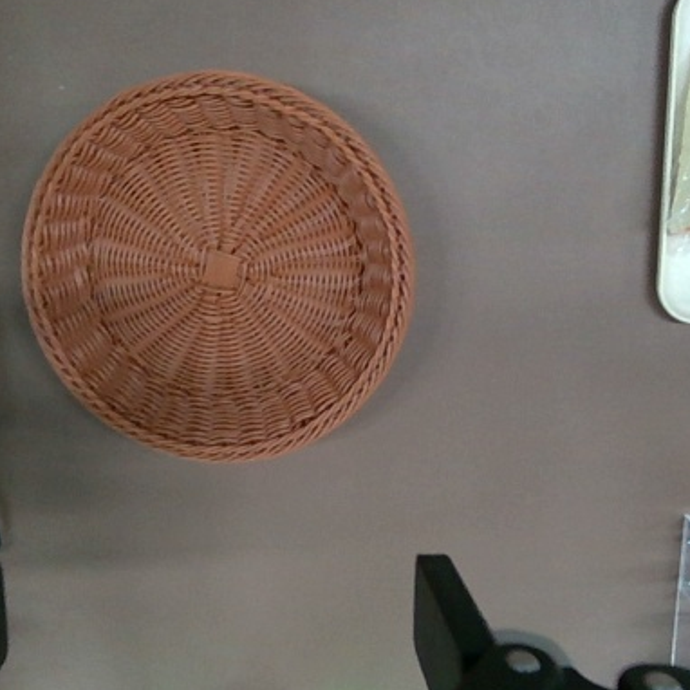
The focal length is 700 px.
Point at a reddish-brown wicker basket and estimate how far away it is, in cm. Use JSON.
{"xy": [217, 242], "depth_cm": 55.6}
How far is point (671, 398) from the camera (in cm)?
59.5
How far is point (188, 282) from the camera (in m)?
0.564
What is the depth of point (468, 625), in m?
0.117
